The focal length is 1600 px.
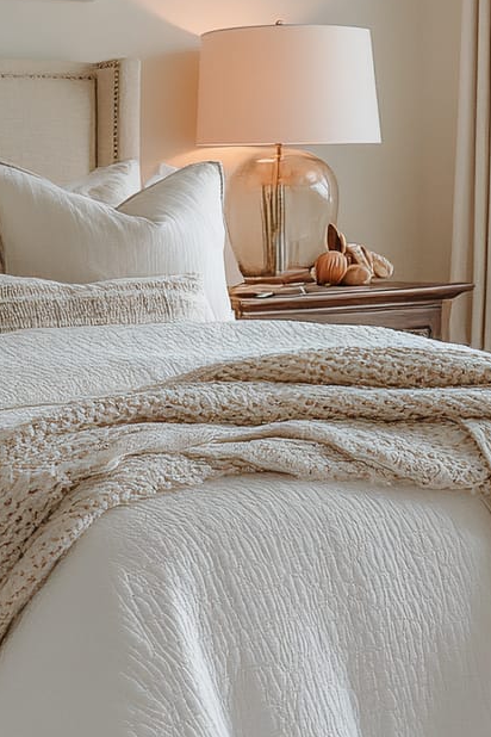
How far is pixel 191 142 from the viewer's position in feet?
13.8

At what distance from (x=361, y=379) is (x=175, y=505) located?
465mm

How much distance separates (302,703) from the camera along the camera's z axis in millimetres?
1644

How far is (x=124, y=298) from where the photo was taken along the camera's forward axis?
2763 millimetres

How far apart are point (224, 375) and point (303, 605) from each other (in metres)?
0.49

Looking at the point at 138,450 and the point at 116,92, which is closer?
the point at 138,450

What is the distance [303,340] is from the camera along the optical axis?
262 cm

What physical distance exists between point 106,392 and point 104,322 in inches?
20.1

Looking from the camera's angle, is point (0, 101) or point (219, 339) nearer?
point (219, 339)

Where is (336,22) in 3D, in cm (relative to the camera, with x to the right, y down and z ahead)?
(25, -96, 452)

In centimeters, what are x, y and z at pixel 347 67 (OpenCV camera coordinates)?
(25, -73, 399)

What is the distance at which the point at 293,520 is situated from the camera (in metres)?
1.73

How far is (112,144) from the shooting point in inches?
152

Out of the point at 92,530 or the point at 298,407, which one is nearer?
the point at 92,530

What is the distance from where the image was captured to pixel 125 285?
2792 millimetres

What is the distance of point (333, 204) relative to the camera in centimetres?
416

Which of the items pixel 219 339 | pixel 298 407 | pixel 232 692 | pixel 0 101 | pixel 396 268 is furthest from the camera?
pixel 396 268

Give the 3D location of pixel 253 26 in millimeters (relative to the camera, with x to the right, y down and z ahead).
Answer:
(17, -855, 4078)

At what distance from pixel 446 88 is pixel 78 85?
51.5 inches

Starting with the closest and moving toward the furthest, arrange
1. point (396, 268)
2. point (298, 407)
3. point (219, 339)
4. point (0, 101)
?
point (298, 407), point (219, 339), point (0, 101), point (396, 268)

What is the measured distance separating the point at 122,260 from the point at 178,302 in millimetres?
144

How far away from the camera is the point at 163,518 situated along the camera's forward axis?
165 cm

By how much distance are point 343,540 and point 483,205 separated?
9.28 ft
